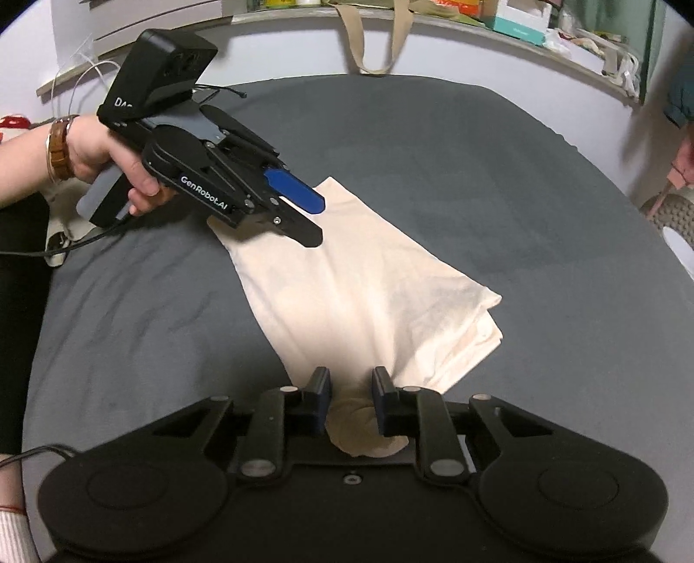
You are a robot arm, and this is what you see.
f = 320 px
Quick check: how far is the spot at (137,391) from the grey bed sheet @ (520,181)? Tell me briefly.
Around 44.4 centimetres.
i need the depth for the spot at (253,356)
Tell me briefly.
Estimated at 19.6 centimetres.
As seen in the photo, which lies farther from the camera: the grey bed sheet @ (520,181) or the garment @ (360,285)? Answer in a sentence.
I think the grey bed sheet.
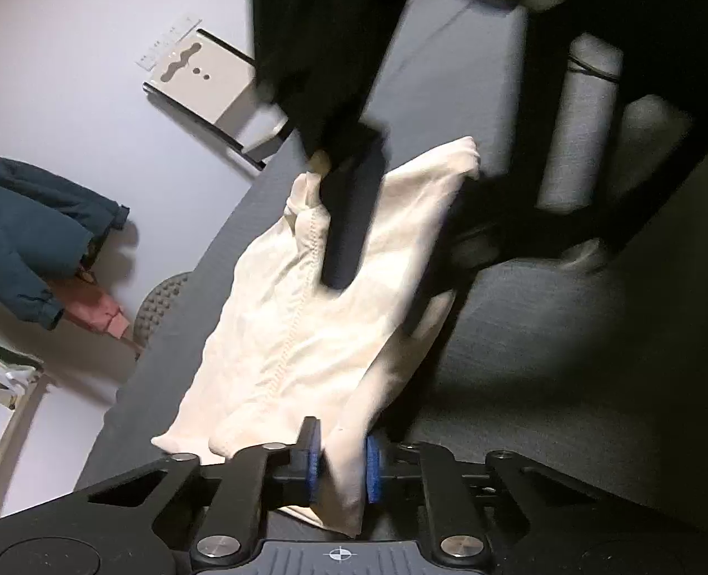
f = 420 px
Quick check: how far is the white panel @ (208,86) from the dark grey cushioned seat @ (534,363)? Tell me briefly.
Around 161.4 centimetres.
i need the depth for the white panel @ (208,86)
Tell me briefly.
Estimated at 139.4 centimetres.
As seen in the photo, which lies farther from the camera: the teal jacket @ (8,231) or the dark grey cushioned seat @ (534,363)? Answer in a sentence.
I think the teal jacket.
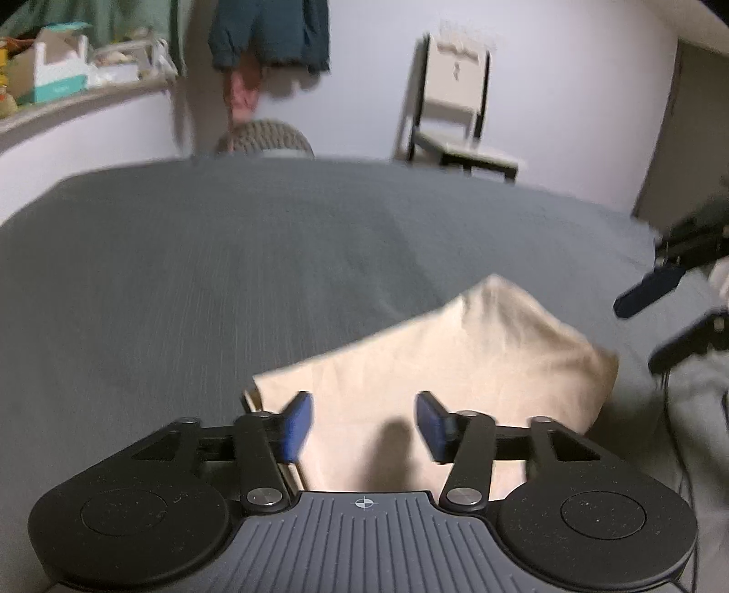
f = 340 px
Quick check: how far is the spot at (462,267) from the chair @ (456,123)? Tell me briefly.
Around 152.4 centimetres.
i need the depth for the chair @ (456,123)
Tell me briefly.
Estimated at 144.0 centimetres.
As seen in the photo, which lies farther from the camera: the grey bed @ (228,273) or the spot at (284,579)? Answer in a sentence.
I think the grey bed @ (228,273).
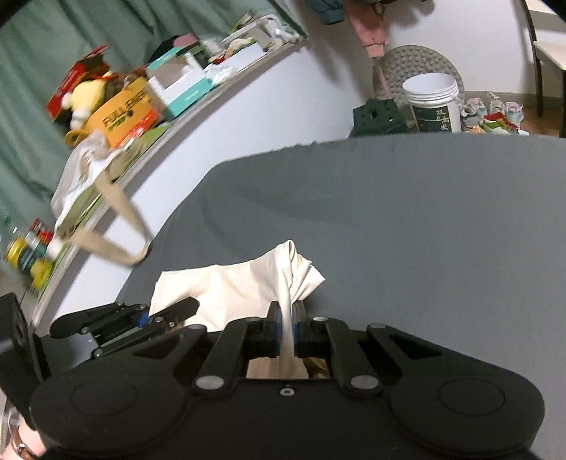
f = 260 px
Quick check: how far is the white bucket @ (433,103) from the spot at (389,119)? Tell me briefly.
Around 20.0 centimetres.
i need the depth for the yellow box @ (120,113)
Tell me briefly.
Estimated at 66.2 centimetres.
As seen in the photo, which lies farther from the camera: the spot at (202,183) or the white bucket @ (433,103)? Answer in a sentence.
I think the white bucket @ (433,103).
